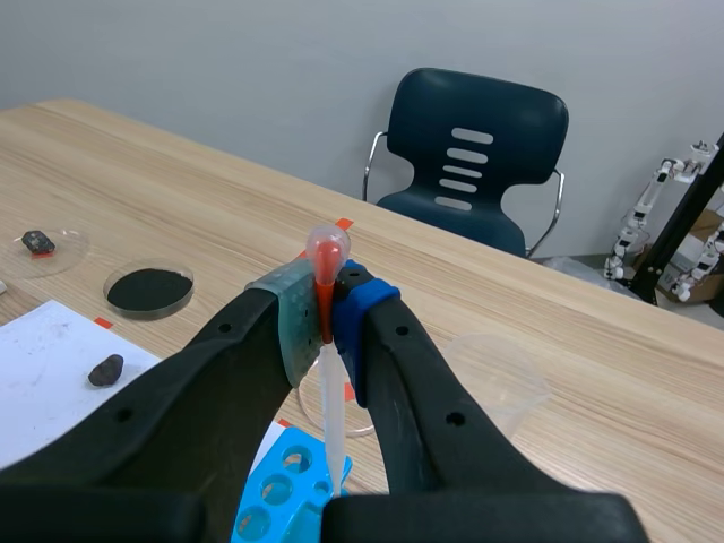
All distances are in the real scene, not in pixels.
line length point (675,86) to point (125,343)	164.9 centimeters
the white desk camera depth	not visible
dropper visible	yes
point (93,27) depth	100.3 centimeters
